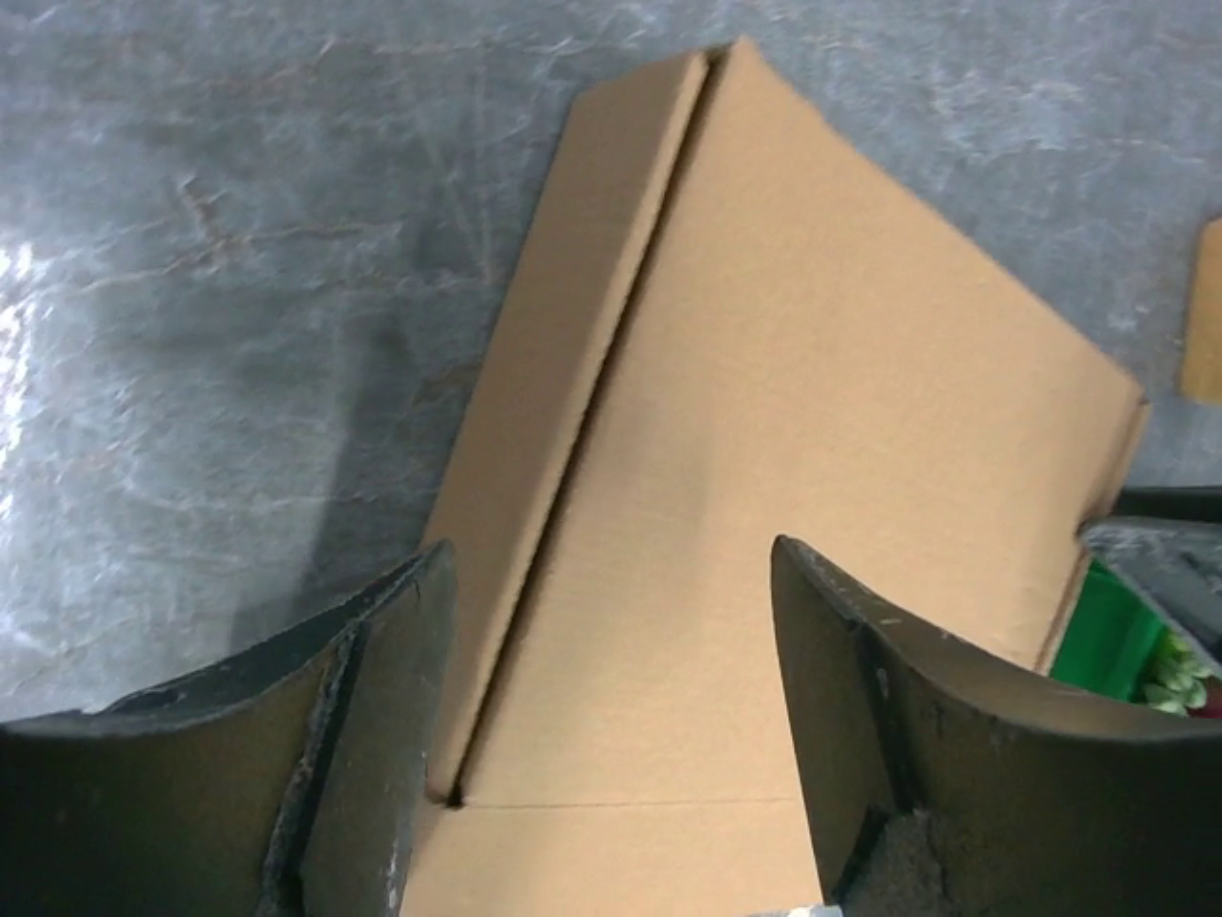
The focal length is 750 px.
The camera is 8.1 inches above the work surface.
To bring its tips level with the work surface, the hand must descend 3.4 inches.
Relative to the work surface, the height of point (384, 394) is 0.0 inches.
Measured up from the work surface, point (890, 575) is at 2.4 inches.
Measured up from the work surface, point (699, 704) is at 2.4 inches.
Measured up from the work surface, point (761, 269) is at 2.5 inches.
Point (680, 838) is 2.4 inches above the work surface.
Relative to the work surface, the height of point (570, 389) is 2.2 inches.
